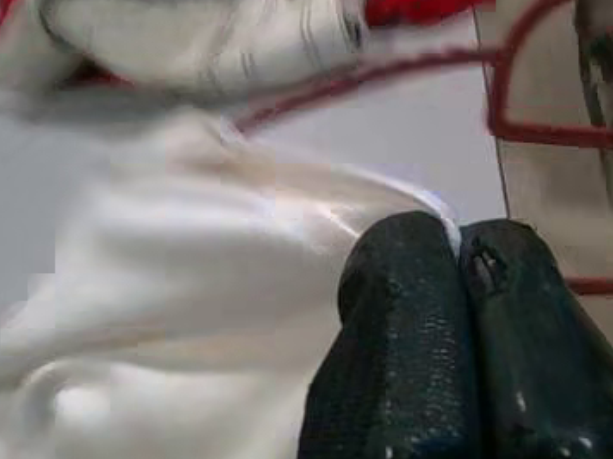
Looking through the camera, the spot at pixel (x=183, y=74) is about 0.574 m away.
The distance from the camera to the spot at pixel (x=176, y=59) is 0.583 m.
The distance of the spot at pixel (x=31, y=42) from the spot at pixel (x=183, y=74) is about 0.169 m.
The image puts the spot at pixel (x=31, y=42) at a depth of 0.647 m.
From where the picture was taken, the spot at pixel (x=352, y=133) is about 0.498 m away.
Looking through the camera, the spot at pixel (x=372, y=243) is about 0.085 m away.
The z-distance from the camera to the spot at pixel (x=469, y=344) is 0.067 m.
